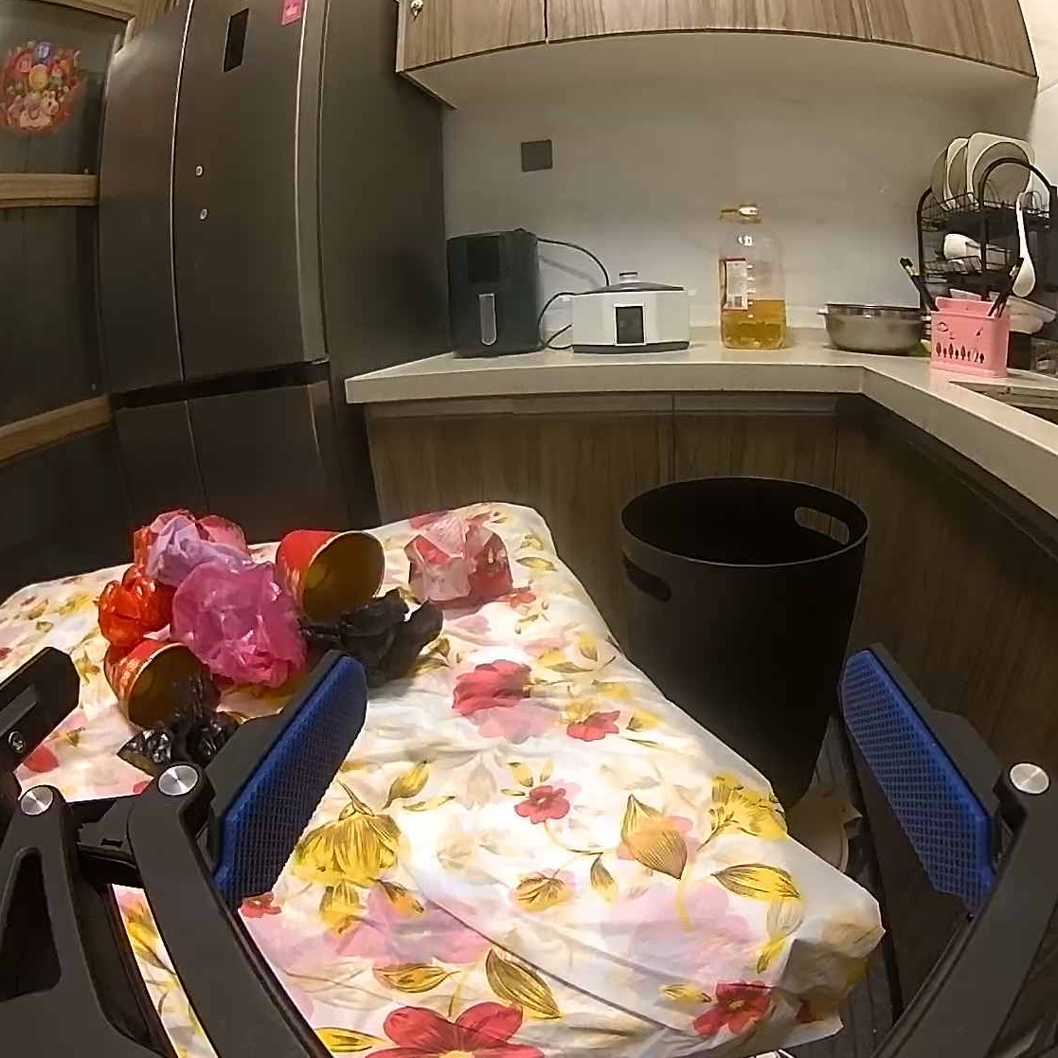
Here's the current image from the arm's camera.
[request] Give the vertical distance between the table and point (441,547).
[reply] 1.3 inches.
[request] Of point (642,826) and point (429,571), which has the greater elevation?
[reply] Point (429,571).
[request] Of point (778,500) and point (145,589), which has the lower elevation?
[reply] Point (778,500).
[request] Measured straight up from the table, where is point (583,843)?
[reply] 0.0 inches.
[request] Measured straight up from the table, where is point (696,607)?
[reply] 1.1 inches.
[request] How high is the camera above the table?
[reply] 11.1 inches.
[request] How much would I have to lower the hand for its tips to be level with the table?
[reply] 7.7 inches.
